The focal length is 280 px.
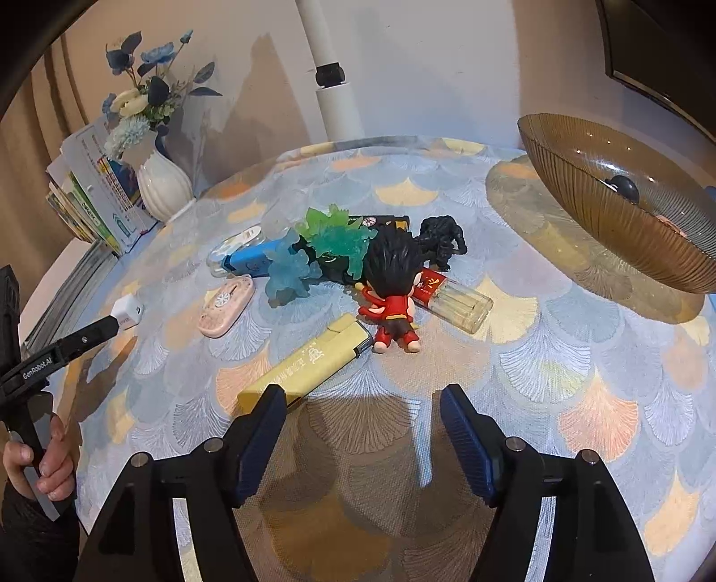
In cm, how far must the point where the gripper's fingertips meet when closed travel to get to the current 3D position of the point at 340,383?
1.4

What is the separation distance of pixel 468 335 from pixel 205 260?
0.250m

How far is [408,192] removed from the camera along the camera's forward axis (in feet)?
0.772

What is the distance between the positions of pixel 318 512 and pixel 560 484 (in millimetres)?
97

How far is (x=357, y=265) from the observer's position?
16.0 centimetres

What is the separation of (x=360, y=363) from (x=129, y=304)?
0.244m

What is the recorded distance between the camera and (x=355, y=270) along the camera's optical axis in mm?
160

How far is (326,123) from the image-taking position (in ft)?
0.918

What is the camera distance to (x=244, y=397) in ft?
0.455

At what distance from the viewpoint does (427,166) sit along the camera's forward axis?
0.257 m

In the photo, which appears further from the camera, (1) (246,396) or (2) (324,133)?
(2) (324,133)

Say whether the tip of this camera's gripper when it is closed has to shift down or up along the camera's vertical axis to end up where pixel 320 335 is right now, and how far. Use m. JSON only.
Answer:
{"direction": "up", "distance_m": 0.026}

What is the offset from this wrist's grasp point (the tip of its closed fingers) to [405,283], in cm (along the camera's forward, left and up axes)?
(1.4, -2.2, 5.4)

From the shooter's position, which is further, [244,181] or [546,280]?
[244,181]

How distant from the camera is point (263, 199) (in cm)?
29.5

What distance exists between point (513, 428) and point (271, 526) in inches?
4.73

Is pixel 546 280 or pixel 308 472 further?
pixel 546 280

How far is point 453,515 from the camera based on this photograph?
0.088 metres

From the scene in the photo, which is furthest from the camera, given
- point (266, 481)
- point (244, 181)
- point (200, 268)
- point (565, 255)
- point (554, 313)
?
point (244, 181)

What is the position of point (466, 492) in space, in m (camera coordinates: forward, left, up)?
(0.092, -0.044, -0.074)

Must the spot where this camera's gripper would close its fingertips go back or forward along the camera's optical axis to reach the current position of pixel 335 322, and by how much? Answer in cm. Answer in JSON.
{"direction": "forward", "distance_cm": 2.1}

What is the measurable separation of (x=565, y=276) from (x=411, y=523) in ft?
0.552

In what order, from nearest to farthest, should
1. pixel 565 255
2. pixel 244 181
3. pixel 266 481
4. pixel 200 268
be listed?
pixel 266 481
pixel 565 255
pixel 200 268
pixel 244 181

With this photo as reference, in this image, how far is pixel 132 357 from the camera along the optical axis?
18.5 centimetres

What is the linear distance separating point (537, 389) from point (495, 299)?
0.192 ft

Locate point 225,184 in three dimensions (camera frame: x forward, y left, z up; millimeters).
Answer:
(367, 218, 212)

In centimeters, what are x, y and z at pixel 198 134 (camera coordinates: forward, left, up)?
(38.0, 31.7, 35.4)
